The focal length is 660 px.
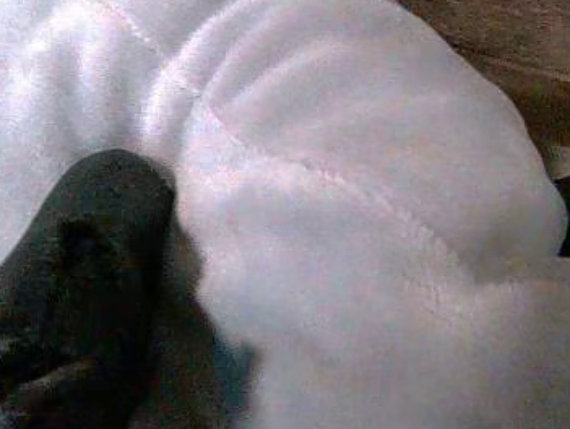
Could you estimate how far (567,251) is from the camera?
74 mm

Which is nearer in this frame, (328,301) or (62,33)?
(328,301)

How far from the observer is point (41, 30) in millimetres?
102

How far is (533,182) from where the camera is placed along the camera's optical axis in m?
0.075

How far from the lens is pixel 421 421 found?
6.6cm

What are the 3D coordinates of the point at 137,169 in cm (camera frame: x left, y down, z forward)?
(2.0, -0.6, 9.1)

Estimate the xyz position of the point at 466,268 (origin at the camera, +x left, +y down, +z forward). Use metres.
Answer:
(-0.018, 0.005, 0.066)

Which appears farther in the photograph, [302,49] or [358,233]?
[302,49]

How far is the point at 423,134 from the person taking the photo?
7.7 cm

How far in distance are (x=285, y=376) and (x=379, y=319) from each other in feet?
0.051

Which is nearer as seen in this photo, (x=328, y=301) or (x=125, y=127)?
(x=328, y=301)

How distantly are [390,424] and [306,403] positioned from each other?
0.011 m

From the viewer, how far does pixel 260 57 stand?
0.091 m

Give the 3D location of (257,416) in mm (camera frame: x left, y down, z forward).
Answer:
(3, 24, 81)

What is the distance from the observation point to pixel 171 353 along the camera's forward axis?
3.42 inches

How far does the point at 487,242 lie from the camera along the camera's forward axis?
2.68 inches

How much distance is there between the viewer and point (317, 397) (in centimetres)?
7.3

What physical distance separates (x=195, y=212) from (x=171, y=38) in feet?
0.092

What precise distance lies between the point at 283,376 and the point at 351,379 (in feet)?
0.034

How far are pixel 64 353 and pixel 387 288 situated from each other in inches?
1.27

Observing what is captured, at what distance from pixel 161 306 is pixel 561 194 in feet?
0.170
